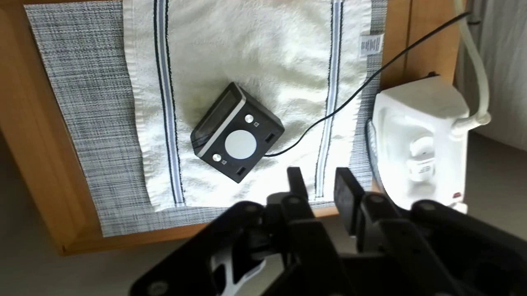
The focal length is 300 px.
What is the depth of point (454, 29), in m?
0.426
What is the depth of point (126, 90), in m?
0.406
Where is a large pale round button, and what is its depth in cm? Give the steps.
Location: (241, 144)
Edges: (224, 144), (256, 144)
Apparent size = 256 − 224 = 32 px
True size ≈ 4.1 cm
Distance = focal length × true size / apparent size = 300 × 4.1 / 32 = 38.4 cm
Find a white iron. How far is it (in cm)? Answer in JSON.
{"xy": [420, 143], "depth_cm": 42.1}
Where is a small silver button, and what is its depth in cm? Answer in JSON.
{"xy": [249, 118], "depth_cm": 37.3}
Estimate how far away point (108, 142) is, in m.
0.429
